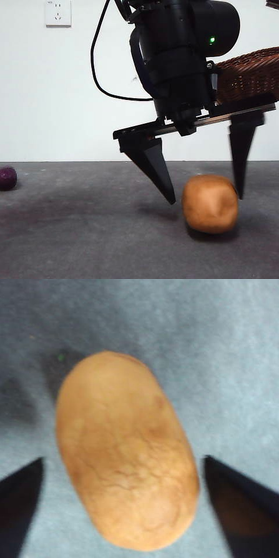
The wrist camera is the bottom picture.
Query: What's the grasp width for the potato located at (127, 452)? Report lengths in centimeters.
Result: around 5.1cm
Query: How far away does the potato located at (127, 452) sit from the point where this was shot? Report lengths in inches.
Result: around 4.3in
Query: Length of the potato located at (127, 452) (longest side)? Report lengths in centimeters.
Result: around 8.9cm
